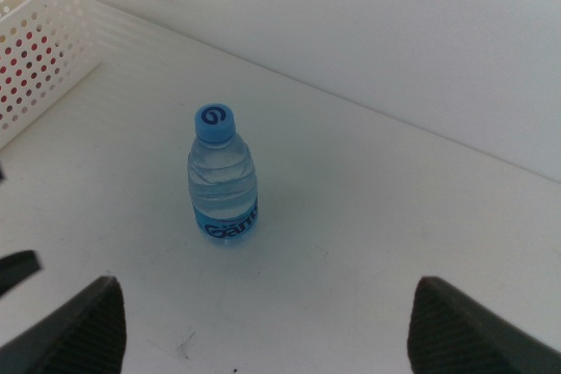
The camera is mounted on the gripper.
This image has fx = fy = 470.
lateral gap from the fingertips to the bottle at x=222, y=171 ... 1 in left.
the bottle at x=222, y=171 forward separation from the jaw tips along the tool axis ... 11 in.
